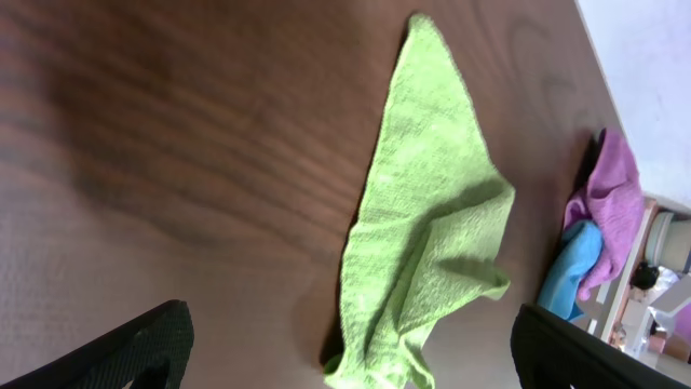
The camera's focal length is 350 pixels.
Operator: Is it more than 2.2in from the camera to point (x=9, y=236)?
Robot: yes
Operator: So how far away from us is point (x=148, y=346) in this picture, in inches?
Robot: 3.0in
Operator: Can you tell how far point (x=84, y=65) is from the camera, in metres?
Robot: 0.130m
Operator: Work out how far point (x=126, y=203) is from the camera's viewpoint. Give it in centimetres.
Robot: 15.0cm
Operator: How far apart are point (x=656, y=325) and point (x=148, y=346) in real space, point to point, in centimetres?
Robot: 206.9cm
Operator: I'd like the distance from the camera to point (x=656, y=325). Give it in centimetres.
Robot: 151.3cm
